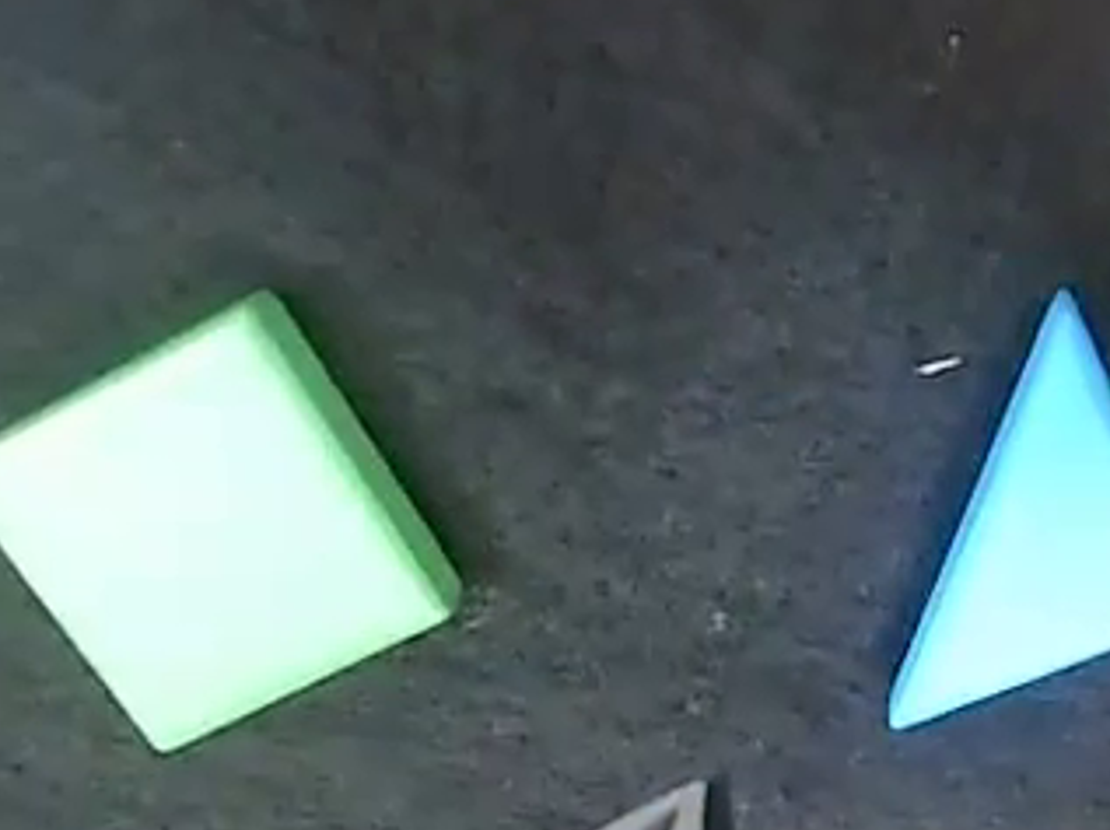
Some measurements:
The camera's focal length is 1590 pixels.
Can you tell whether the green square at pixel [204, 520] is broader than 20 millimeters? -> Yep
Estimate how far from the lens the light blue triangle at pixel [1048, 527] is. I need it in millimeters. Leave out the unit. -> 157
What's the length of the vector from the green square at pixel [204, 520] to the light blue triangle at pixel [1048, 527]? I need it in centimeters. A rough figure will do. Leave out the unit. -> 8
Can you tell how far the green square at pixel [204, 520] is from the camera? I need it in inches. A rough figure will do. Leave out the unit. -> 6
